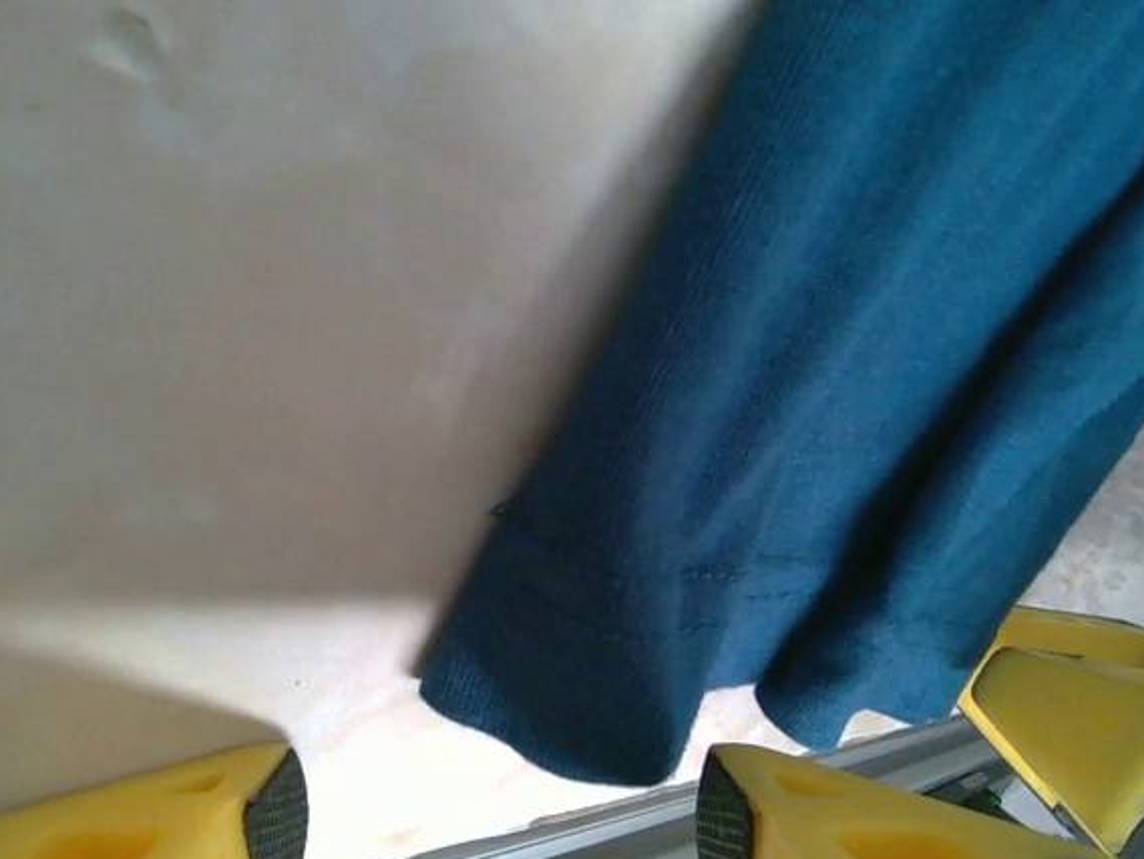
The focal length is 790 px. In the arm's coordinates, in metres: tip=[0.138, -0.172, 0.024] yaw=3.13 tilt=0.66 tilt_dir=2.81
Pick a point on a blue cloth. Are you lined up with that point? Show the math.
Blue cloth: pixel (865, 383)
Going straight down, the gripper lands at: (463, 734)
Error right in the image: about 0.072 m
Error up in the image: about 0.026 m
Image right, in the arm's axes = (cos(yaw), sin(yaw)) = (cos(3.13), sin(3.13)) = (-1.000, 0.012)
Image up, in the arm's axes = (-sin(yaw), cos(yaw)) = (-0.012, -1.000)
Move = error right * image right + error up * image up = 0.072 * (-1.000, 0.012) + 0.026 * (-0.012, -1.000) = (-0.072, -0.025) m
Target = tip + move = (0.138, -0.172) + (-0.072, -0.025) = (0.066, -0.197) m
Distance to move = sqrt((-0.072)^2 + (-0.025)^2) = 0.076 m
Lined up (within 0.02 m)? 0.076 >= 0.02, so no
